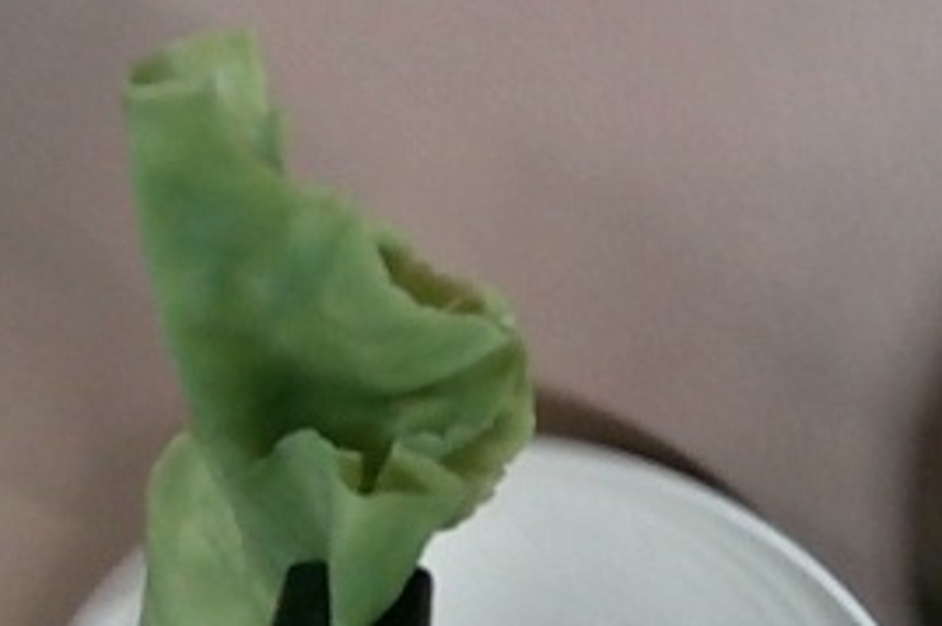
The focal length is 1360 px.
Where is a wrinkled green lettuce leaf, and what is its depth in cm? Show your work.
Pixel: (355, 379)
Edge pixels: (176, 367), (522, 358)
Apparent size = √((522 - 176)² + (367 - 358)²) = 346 px
True size ≈ 3.8 cm
Distance from the camera = focal length × true size / apparent size = 1360 × 3.8 / 346 = 14.9 cm
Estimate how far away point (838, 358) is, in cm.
28.2
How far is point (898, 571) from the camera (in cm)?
29.1
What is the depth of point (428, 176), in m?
0.279
